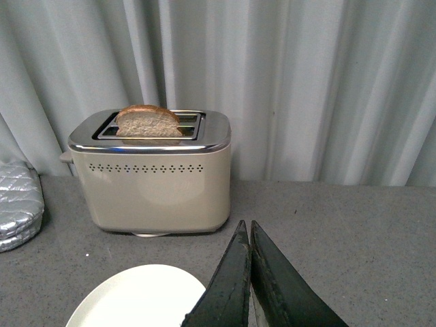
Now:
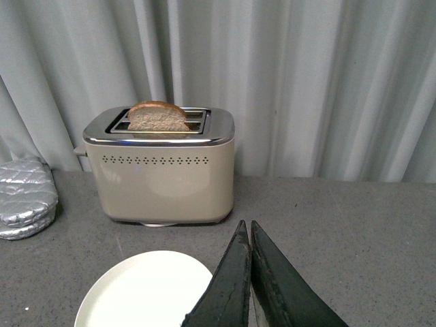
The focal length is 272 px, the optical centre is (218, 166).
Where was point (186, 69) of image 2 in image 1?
[179, 69]
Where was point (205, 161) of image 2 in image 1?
[199, 169]
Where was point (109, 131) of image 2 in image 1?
[96, 138]
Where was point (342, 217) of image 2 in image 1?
[343, 225]
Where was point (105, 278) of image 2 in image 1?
[93, 296]
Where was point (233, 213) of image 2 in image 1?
[229, 221]
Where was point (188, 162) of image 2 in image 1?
[181, 170]
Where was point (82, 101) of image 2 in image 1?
[70, 103]
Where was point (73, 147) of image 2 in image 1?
[62, 151]
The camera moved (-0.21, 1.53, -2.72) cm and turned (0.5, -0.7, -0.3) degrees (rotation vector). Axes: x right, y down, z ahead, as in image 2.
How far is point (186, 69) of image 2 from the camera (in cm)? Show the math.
Match in image 1: (179, 69)
Lens distortion: small
Without the rotation = (179, 69) rotated by (-0.5, 0.7, 0.3) degrees = (183, 72)
Shift in x = 183 - 186 = -3 px, too small to triangulate
Depth ≈ 57.2 cm
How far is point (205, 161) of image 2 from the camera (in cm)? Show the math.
Match in image 1: (199, 169)
Lens distortion: small
Without the rotation = (199, 169) rotated by (-0.5, 0.7, 0.3) degrees = (202, 171)
Shift in y = 171 - 161 = 10 px
Pixels from centre = 171 - 166 = 5 px
Depth = (focal length × move down - pixels from centre × move ahead) / shift = (272 × 1.53 - 5 × (-2.72)) / 10 = (416.16 - (-13.6)) / 10 = 429.76 / 10 = 43.0 cm
